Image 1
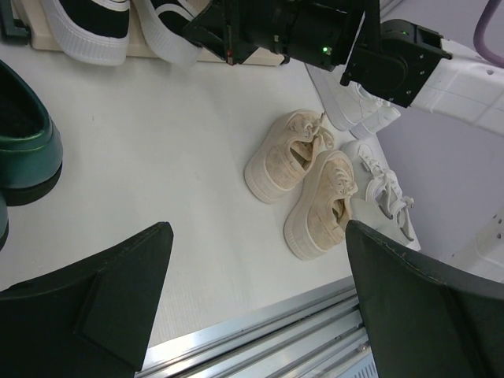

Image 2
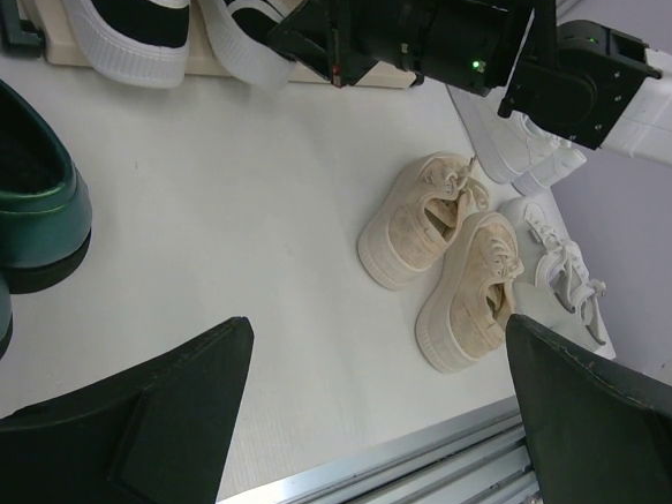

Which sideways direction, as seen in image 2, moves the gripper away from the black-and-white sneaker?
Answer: right
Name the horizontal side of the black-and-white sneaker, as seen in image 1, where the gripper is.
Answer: right
